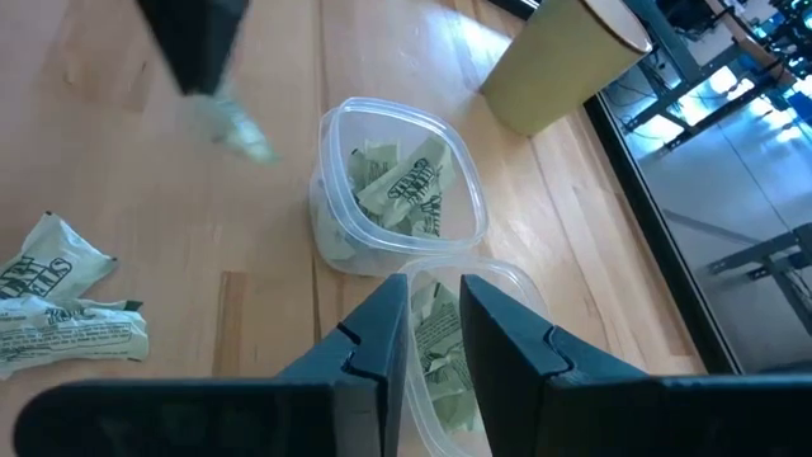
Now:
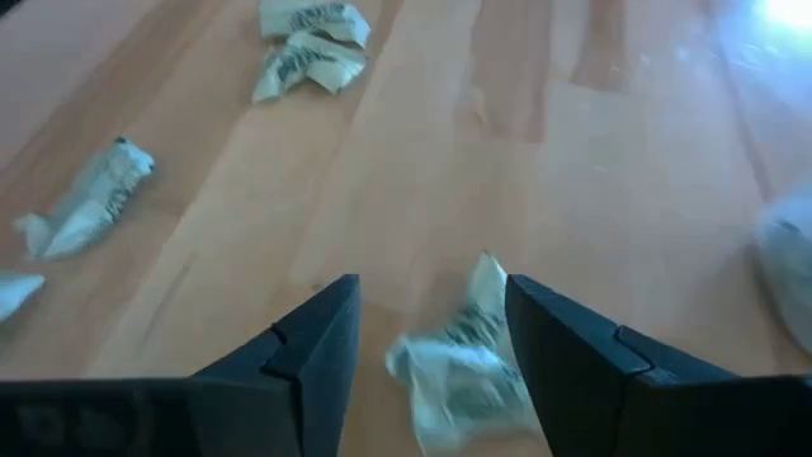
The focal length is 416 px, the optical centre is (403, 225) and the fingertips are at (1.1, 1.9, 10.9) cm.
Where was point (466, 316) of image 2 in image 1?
[17, 273]
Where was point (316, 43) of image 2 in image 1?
out of view
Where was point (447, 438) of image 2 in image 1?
out of view
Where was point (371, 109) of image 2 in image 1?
out of view
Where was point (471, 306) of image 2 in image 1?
[24, 263]
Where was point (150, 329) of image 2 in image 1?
out of view
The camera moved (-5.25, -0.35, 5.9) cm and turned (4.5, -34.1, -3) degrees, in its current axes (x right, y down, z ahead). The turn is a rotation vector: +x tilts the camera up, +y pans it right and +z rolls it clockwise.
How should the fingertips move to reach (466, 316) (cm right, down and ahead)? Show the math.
Same point in image 1: (17, 273)
Lens distortion: small
With the camera's turn undone = (17, 273) rotated by (-4.5, 34.1, 3) degrees = (335, 281)
Parallax in x = 335 - 466 = -131 px
Pixels from centre = 335 - 403 = -68 px
Depth = (focal length × move right - pixels from centre × move ahead) / parallax = (416 × (-5.25) - (-68) × 5.9) / (-131) = (-2184 - (-401.2)) / (-131) = -1782.8 / (-131) = 13.6 cm
Right of the camera = (x - centre x) × depth / focal length = (466 - 403) × 13.6 / 416 = 2.1 cm
Down from the camera = (y - centre y) × depth / focal length = (316 - 225) × 13.6 / 416 = 3.0 cm
From the fingertips = (right, down, depth) - fingertips = (2.1, 3.0, 13.6) - (1.1, 1.9, 10.9) = (1.0, 1.1, 2.7) cm
Between the fingers? no
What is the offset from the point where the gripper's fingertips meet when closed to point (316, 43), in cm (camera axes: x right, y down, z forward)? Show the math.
Same point in image 1: out of view, so can't triangulate
Depth ≈ 19.9 cm
Right of the camera = (x - centre x) × depth / focal length = (316 - 403) × 19.9 / 416 = -4.2 cm
Down from the camera = (y - centre y) × depth / focal length = (43 - 225) × 19.9 / 416 = -8.7 cm
From the fingertips = (right, down, depth) - fingertips = (-4.2, -8.7, 19.9) - (1.1, 1.9, 10.9) = (-5.3, -10.6, 9.0) cm
Between the fingers? no
